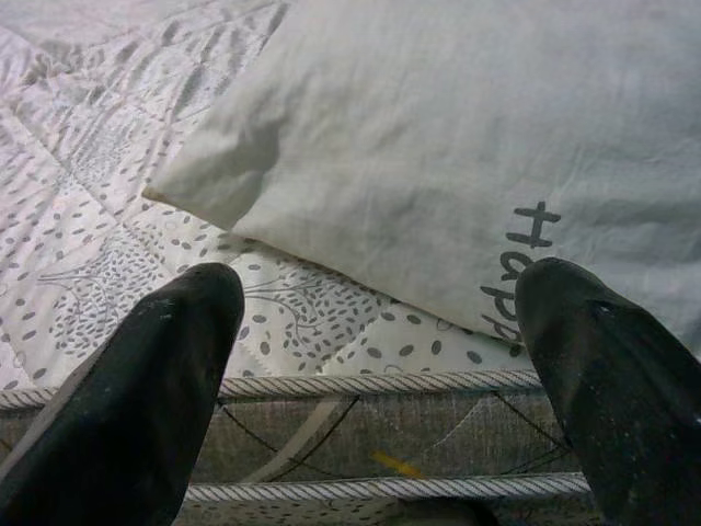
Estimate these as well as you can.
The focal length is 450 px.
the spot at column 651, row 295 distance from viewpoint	7.1 inches
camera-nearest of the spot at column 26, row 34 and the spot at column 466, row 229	the spot at column 466, row 229
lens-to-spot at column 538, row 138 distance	6.8 inches
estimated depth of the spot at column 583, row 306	2.9 inches
